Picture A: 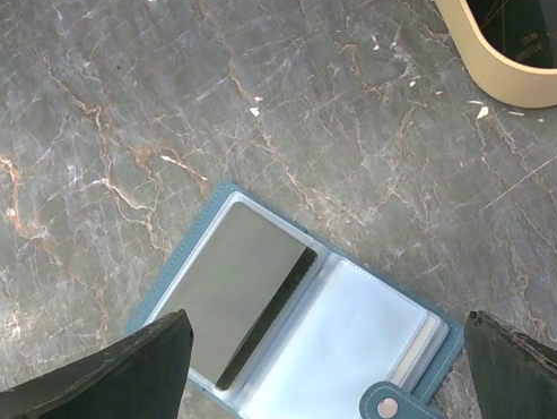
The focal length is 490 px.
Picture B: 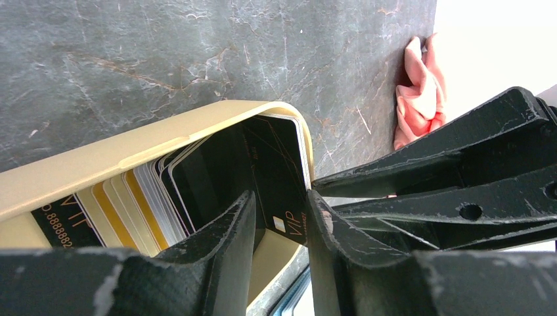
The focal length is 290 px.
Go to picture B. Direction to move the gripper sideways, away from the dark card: right.
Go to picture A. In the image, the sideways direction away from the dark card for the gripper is left.
